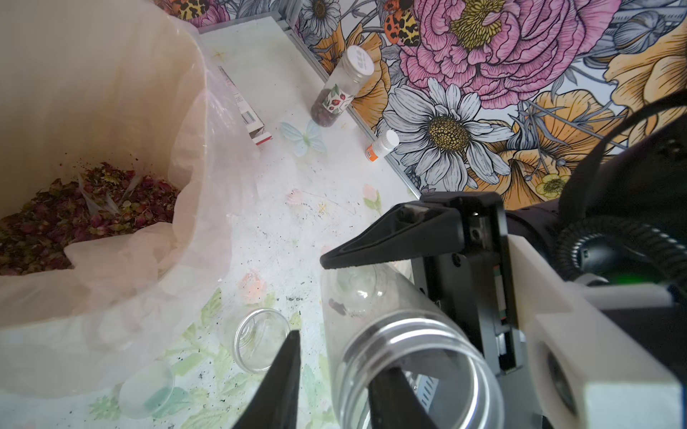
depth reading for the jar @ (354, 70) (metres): 0.453
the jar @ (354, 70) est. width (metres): 0.063
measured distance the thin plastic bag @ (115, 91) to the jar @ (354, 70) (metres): 0.359
